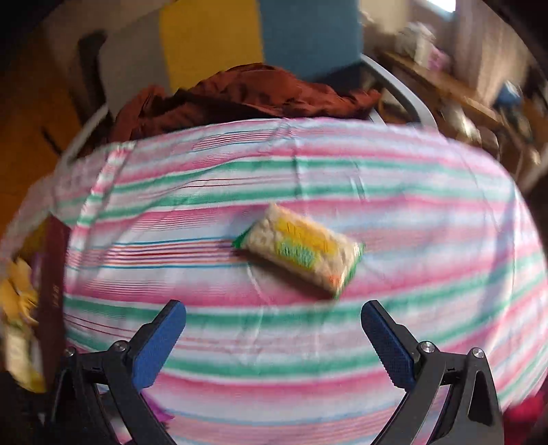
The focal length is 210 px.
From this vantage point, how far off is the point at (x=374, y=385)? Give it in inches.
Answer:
5.2 in
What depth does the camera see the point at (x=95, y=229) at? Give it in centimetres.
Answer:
22.9 cm
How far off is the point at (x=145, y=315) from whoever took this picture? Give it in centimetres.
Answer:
17.4 cm
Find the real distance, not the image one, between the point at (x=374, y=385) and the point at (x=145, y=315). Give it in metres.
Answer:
0.225 m
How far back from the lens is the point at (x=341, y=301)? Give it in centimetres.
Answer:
17.4 cm
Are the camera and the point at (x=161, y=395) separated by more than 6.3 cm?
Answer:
Yes
